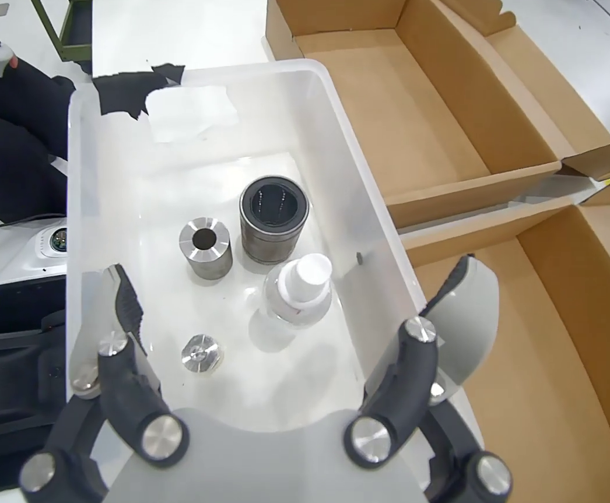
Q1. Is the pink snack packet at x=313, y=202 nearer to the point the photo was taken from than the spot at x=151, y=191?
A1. I can't tell, because I don't see any pink snack packet.

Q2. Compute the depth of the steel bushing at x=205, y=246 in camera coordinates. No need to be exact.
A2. roughly 22 cm

